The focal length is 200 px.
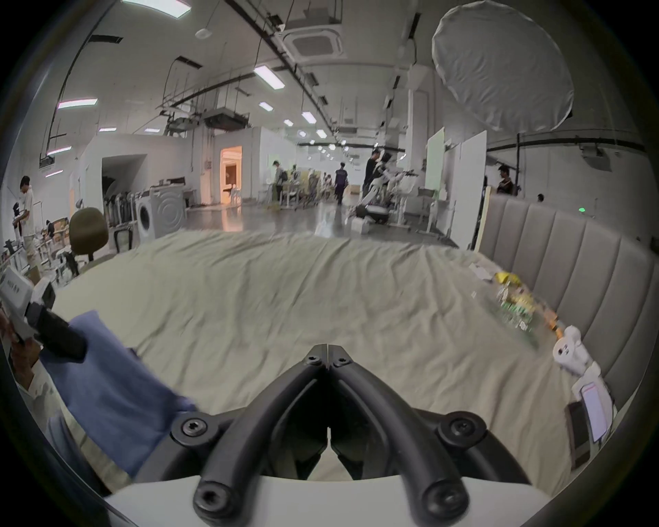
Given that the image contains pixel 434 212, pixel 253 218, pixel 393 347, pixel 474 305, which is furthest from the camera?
pixel 253 218

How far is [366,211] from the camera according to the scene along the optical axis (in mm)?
3811

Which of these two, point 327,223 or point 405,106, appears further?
point 405,106

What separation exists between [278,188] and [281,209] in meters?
1.225

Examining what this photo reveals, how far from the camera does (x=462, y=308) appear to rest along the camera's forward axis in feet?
1.432

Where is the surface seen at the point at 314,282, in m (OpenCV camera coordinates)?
(-0.043, 0.053, 0.541)

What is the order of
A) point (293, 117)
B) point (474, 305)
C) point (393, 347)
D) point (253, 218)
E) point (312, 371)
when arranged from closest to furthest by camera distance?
point (312, 371) < point (393, 347) < point (474, 305) < point (253, 218) < point (293, 117)

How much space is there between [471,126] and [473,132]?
238 mm

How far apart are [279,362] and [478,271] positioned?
791 mm

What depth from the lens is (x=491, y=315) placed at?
0.395 m

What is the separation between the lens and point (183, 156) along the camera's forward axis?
212.74 inches

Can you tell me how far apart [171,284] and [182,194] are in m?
2.522

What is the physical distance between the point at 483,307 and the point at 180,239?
53.54 inches

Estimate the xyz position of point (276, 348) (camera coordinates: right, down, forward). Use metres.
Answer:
(-0.095, 0.149, 0.316)

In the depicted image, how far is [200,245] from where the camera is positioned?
0.790m

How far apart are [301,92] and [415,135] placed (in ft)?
13.406

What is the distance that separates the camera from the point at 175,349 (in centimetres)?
26.4

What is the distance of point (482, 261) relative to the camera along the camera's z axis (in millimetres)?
759

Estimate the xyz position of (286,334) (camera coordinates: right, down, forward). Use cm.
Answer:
(-8.3, 13.5, 35.0)

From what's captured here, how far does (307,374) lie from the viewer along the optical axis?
0.078 m

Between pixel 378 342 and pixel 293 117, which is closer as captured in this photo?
pixel 378 342

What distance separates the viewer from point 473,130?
429.4 cm

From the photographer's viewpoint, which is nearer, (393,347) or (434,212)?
(393,347)
